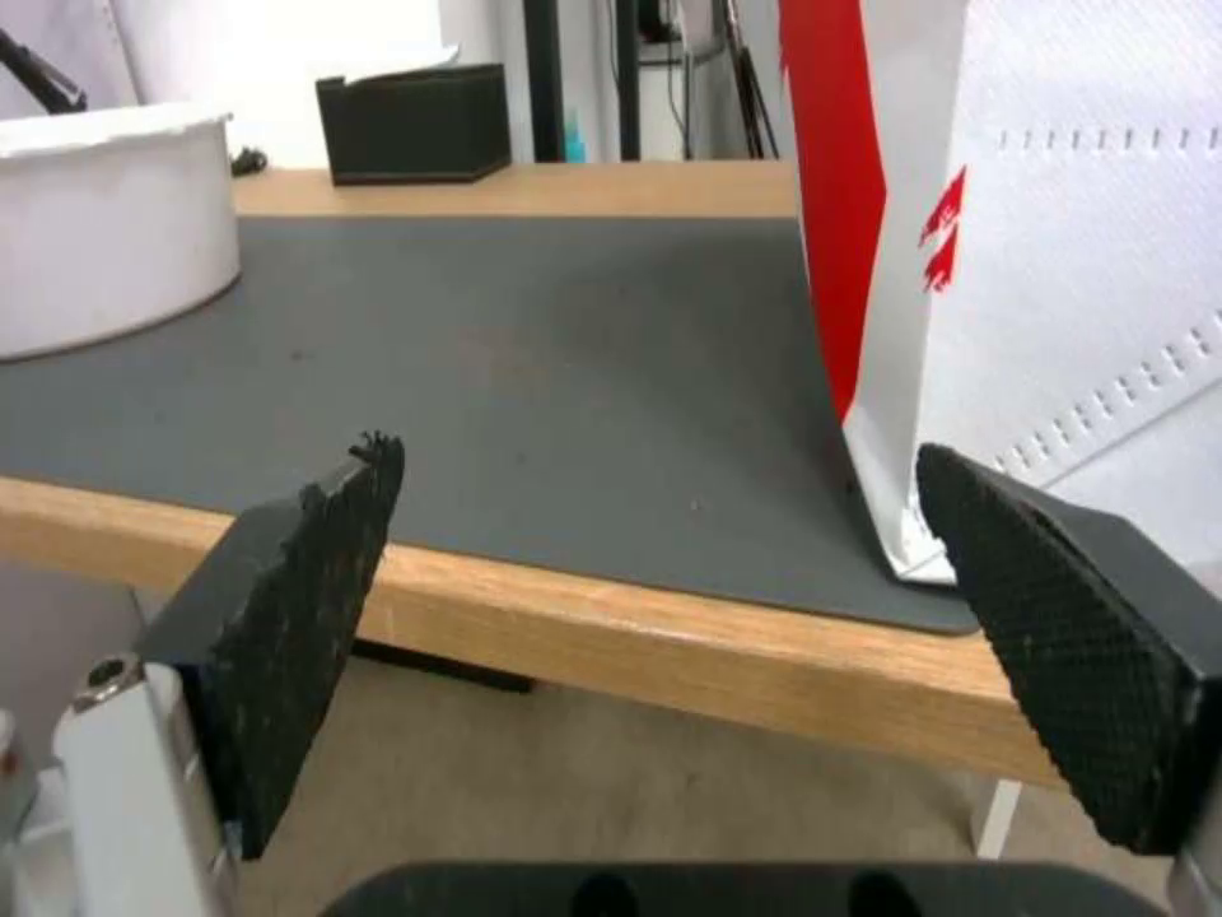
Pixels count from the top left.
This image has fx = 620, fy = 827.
Query: How far is the black tissue box at <427, 125> from where the picture was taken, in cm? Leave out the unit.
Result: 75.1
Query: So how long's the black tissue box at <427, 125>, in cm? Leave out the unit.
Result: 22.9
Query: i need the depth for the bag at <1012, 157>
I need it in cm. Leave out the unit.
Result: 18.0
